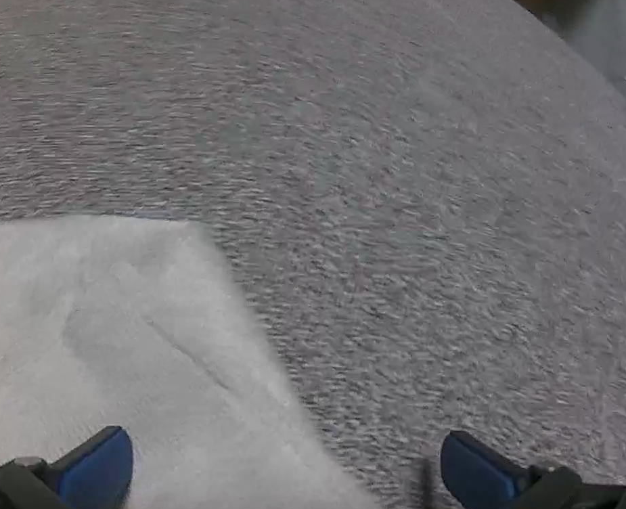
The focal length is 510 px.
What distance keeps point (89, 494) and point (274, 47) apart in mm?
279

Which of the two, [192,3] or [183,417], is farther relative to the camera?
[192,3]

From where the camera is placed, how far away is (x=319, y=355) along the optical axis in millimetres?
198

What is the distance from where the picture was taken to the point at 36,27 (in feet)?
0.887

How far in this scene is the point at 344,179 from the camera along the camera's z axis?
0.254 m

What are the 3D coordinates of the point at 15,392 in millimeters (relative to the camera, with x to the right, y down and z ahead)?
(-109, 48, 158)

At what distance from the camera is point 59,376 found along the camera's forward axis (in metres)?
0.166

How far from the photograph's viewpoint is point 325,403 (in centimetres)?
18.8

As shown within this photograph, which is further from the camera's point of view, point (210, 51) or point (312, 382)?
point (210, 51)

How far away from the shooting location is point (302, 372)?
0.631 feet

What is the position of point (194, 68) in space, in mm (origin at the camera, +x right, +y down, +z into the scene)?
(-67, -110, 278)

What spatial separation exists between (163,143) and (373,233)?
111 millimetres

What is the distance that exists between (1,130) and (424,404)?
24.2 centimetres

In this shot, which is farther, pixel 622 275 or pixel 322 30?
pixel 322 30

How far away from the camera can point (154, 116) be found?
248 millimetres

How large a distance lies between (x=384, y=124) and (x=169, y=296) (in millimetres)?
164

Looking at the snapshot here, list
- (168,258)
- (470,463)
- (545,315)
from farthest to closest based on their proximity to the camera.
(545,315) > (168,258) > (470,463)

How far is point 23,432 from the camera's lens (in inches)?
5.91

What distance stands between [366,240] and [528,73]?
0.255 metres

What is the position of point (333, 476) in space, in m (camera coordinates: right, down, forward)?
(0.009, 0.081, 0.173)

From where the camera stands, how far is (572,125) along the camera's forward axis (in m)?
0.351

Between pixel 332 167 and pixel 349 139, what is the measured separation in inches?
1.05

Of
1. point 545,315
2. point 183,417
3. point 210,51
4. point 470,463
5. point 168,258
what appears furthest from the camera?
point 210,51
